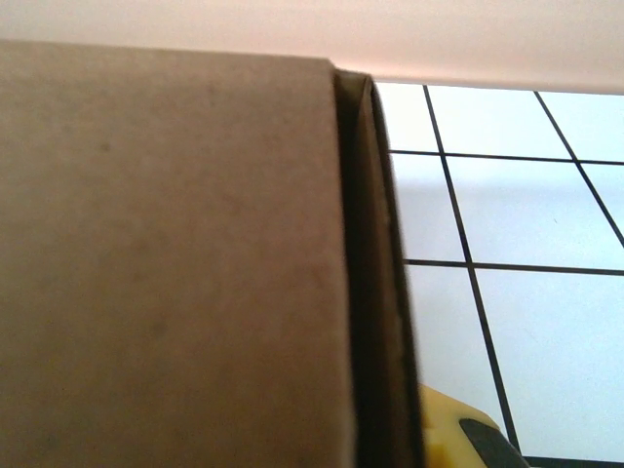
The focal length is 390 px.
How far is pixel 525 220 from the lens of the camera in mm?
245

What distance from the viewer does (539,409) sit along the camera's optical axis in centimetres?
17.3

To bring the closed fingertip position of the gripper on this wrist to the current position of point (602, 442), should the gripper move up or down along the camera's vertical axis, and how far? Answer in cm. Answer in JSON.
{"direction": "down", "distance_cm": 5.4}

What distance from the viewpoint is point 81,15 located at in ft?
1.152

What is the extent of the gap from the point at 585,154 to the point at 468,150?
0.089 meters

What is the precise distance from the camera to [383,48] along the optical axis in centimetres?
36.0

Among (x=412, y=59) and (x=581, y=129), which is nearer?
(x=581, y=129)

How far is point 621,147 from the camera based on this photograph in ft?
0.971

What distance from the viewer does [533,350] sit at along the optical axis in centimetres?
19.1

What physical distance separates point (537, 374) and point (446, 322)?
0.047 meters

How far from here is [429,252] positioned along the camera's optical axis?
0.228 m

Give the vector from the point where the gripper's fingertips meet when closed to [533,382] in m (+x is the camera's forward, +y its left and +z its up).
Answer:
(0.088, -0.103, -0.034)

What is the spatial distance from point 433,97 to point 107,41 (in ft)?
1.017

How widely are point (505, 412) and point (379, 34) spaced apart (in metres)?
0.322

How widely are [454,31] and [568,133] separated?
134 mm

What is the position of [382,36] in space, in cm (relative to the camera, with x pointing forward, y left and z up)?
(35.3, -6.5, 18.6)

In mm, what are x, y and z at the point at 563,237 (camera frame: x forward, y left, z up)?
(237, -156, 0)

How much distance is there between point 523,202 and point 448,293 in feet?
0.319

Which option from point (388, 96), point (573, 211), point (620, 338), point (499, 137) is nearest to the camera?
point (620, 338)

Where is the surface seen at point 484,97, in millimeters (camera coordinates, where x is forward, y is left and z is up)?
(335, -151, 123)

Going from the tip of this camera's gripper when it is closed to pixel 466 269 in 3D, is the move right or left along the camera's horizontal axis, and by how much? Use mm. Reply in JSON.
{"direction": "right", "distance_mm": 87}

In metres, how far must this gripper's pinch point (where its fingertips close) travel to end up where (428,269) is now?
0.143

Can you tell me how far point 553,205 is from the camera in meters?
0.255

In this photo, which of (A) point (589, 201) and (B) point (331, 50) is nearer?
(A) point (589, 201)

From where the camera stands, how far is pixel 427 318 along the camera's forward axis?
7.90 inches

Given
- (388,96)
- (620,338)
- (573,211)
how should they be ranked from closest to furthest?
(620,338), (573,211), (388,96)
